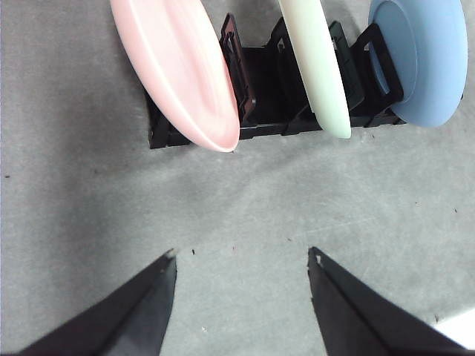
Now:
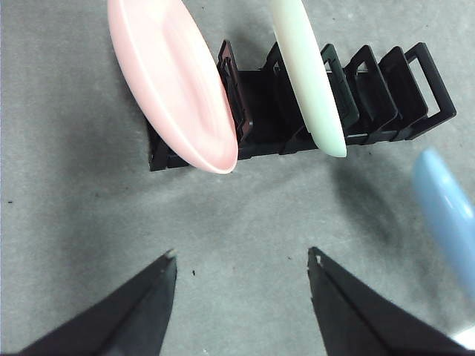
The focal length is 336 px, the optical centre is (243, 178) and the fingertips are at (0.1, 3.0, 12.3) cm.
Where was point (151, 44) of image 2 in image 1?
[151, 15]
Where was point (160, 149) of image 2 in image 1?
[161, 126]
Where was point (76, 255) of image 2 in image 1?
[74, 231]
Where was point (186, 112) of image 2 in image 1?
[187, 88]
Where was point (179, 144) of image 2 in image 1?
[180, 120]
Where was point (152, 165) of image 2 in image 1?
[152, 143]
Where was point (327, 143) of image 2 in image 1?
[331, 123]
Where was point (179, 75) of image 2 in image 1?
[181, 49]
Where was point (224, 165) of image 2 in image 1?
[226, 143]
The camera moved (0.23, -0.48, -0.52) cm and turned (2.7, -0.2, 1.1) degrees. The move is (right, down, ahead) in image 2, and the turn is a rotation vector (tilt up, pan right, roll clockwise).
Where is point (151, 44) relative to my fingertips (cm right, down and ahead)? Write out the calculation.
Match in image 1: (151, 15)
Lens distortion: small
Corrected for the turn = (151, 15) rotated by (-2.7, 0.2, -1.1) degrees = (151, 36)
Parallax in y = 36 - 44 = -8 px, too small to triangulate
Depth: about 29.2 cm
Right of the camera: about -7.9 cm
Down from the camera: about -11.5 cm
From the fingertips = (right, down, depth) - fingertips = (-7.9, -11.5, 29.2) - (0.1, 3.0, 12.3) = (-8.0, -14.5, 16.9) cm
Between the fingers? no
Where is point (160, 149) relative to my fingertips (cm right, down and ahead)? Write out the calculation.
Match in image 1: (161, 126)
Lens distortion: small
Corrected for the turn = (161, 126) rotated by (-2.7, 0.2, -1.1) degrees = (162, 144)
Parallax in y = 144 - 149 = -5 px, too small to triangulate
Depth: about 32.6 cm
Right of the camera = (x - centre x) * depth / focal length = (160 - 243) * 32.6 / 336 = -8.1 cm
Down from the camera = (y - centre y) * depth / focal length = (149 - 178) * 32.6 / 336 = -2.8 cm
From the fingertips = (right, down, depth) - fingertips = (-8.1, -2.8, 32.6) - (0.1, 3.0, 12.3) = (-8.2, -5.8, 20.3) cm
Between the fingers? no
